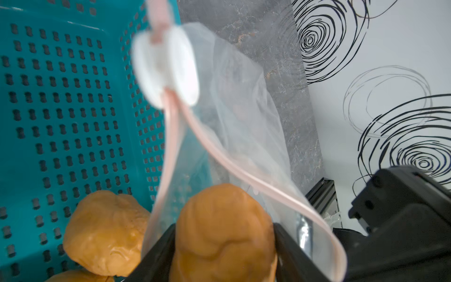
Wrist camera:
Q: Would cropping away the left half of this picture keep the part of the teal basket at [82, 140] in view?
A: No.
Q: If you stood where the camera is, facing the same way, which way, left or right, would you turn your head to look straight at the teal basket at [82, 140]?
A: Left.
